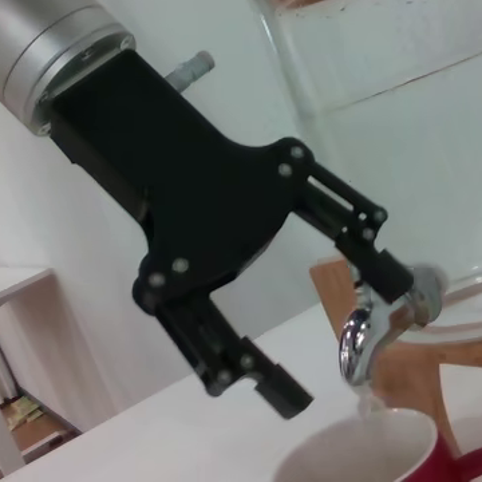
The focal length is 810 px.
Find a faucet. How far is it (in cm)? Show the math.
Location: (378, 322)
Edges: (357, 286), (401, 333)
Size in the image = sqrt((401 - 357)^2 + (333 - 286)^2) = 64 px
Physical size ≈ 3.1 cm
Distance = focal length * physical size / size in the image = 810 * 3.1 / 64 = 39.2 cm
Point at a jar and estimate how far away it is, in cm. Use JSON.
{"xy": [417, 20], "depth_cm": 37.8}
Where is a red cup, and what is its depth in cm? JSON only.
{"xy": [387, 445], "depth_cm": 40.2}
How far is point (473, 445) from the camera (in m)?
0.524
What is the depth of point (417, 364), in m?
0.450
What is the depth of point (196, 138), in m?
0.314
